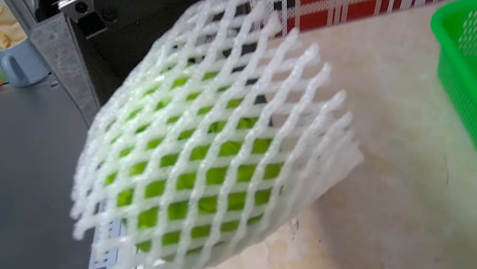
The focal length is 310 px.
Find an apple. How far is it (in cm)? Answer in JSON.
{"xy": [190, 178], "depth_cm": 9.2}
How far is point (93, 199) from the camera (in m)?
0.10
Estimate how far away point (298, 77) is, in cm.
9.6
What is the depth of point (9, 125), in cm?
66.1
